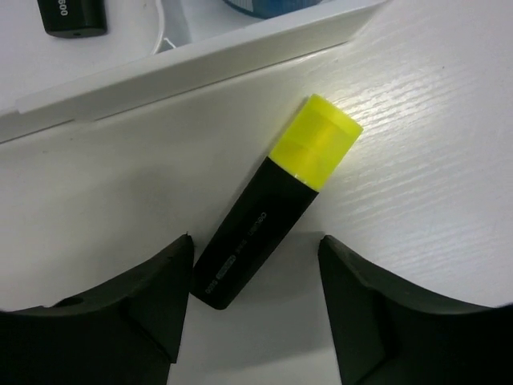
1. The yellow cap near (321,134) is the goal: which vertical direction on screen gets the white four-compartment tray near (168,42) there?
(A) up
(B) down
B
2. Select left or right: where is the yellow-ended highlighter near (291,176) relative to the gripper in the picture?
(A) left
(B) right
B
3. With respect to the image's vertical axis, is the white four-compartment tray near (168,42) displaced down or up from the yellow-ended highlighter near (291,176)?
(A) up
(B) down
A
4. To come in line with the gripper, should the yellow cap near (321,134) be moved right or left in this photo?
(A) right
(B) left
B
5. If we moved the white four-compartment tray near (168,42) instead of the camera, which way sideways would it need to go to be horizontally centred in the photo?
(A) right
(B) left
A
